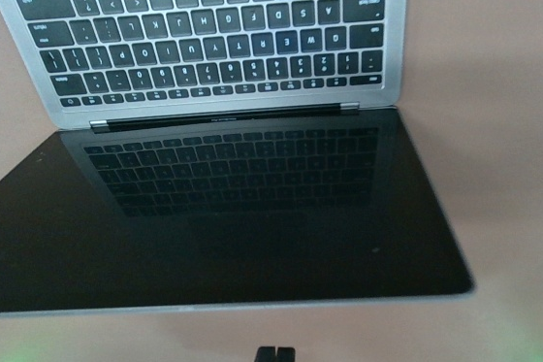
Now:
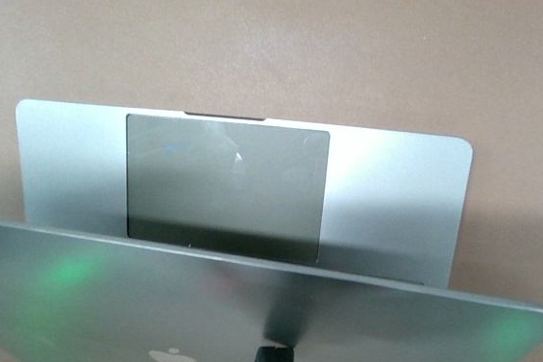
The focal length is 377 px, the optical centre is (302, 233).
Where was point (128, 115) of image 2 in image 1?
out of view
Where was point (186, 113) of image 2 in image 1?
out of view
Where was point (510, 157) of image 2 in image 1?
out of view
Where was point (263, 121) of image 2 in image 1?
out of view
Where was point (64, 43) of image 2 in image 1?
out of view
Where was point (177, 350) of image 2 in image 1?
out of view
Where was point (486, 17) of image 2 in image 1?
out of view
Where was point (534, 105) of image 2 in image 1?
out of view
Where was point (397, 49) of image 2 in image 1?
out of view
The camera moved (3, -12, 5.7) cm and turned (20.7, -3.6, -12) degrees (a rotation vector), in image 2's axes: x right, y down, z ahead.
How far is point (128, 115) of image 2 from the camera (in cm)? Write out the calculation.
In image 1: out of view, so can't triangulate
Depth ≈ 24.7 cm
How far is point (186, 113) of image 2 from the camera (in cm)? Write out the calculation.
In image 1: out of view, so can't triangulate
Depth ≈ 24.5 cm
